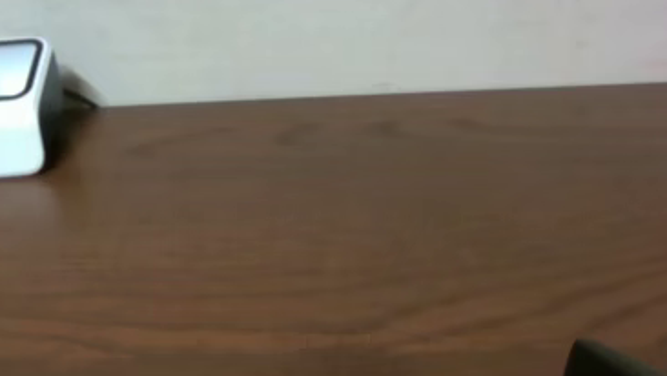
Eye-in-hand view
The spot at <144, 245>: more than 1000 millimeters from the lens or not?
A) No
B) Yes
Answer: A) No
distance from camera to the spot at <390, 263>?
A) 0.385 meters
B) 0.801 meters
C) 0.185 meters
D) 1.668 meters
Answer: A) 0.385 meters
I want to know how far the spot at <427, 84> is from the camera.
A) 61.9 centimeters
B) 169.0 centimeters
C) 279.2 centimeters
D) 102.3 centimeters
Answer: A) 61.9 centimeters
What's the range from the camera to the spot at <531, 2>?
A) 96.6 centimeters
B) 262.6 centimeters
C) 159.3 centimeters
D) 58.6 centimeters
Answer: D) 58.6 centimeters
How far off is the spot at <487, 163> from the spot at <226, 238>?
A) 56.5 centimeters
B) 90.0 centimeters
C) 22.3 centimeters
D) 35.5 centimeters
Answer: C) 22.3 centimeters
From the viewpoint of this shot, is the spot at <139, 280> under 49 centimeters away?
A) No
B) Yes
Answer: B) Yes
